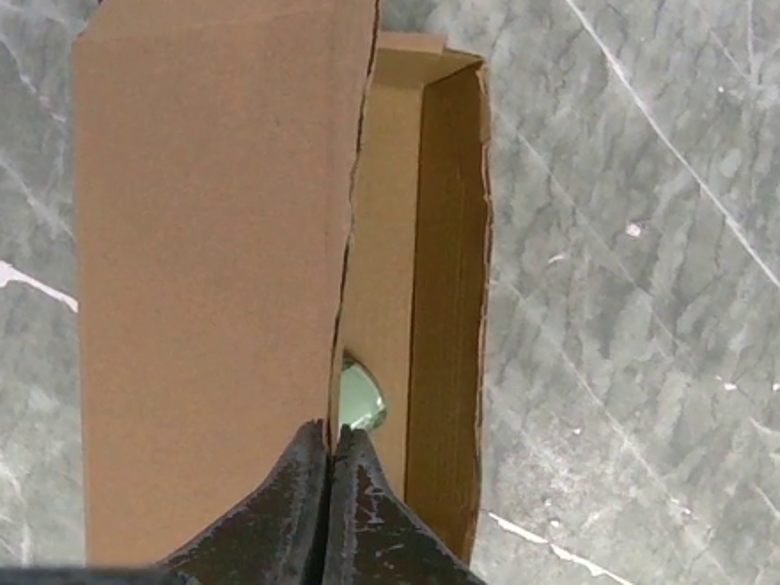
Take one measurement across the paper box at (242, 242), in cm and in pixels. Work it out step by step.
True size: about 12.7 cm
Edges: (78, 246), (487, 237)
Apparent size = sqrt((487 - 78)^2 + (246 - 237)^2) = 409 px
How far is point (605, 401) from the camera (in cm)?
28.1
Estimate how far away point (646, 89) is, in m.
0.26
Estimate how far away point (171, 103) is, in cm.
18.7
